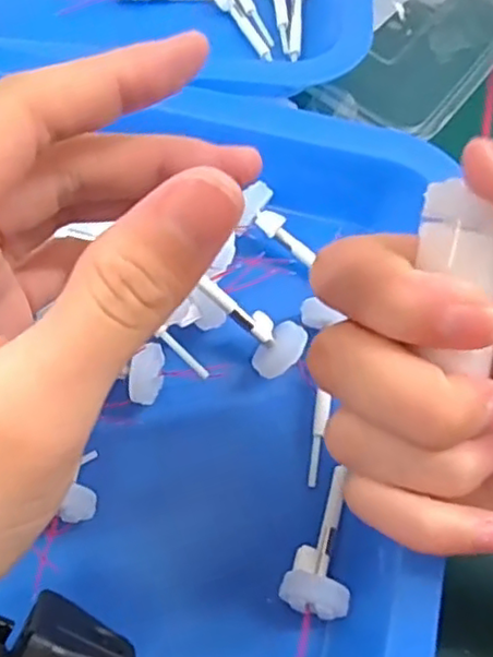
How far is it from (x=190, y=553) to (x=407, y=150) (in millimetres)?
161

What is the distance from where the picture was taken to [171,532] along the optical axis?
0.23 m

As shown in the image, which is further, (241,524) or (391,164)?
(391,164)

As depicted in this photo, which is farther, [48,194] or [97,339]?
[48,194]

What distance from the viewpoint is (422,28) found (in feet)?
1.16

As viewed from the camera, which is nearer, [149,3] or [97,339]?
[97,339]

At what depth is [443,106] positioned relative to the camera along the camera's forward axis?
33.8 cm

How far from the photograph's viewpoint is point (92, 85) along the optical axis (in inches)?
5.51

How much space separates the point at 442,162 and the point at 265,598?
162 millimetres

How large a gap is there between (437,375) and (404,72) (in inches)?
9.09

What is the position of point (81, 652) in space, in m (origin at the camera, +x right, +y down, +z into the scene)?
(-0.039, 0.077, 0.158)

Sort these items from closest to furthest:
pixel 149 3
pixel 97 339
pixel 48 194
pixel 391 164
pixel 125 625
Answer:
pixel 97 339 → pixel 48 194 → pixel 125 625 → pixel 391 164 → pixel 149 3

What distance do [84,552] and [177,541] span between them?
3.1cm

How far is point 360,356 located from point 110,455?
4.44 inches

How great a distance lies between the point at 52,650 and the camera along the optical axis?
0.15m

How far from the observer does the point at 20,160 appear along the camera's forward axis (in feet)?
0.45

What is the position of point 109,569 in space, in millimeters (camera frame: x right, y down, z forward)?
(-46, 80, 223)

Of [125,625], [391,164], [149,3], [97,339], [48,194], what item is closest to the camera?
[97,339]

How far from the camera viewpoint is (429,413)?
14.8 cm

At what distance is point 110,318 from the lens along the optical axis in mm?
122

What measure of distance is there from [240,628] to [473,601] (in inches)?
3.17

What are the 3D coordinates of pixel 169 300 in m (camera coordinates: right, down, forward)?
(-0.014, -0.005, 0.127)

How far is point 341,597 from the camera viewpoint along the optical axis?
21.3 centimetres
